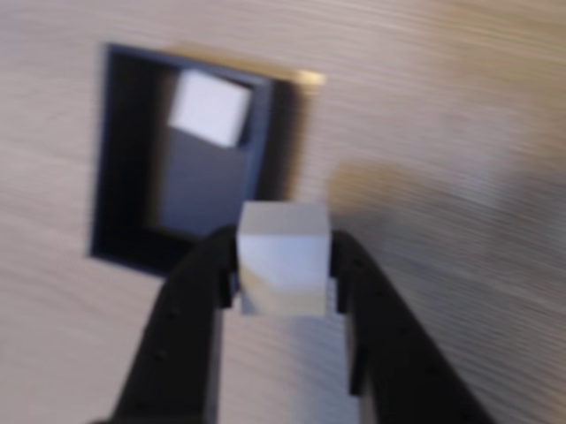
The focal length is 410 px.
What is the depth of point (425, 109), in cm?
14.0
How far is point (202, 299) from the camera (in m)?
0.088
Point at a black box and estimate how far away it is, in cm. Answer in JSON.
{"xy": [133, 159], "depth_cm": 15.5}
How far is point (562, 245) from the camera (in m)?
0.141
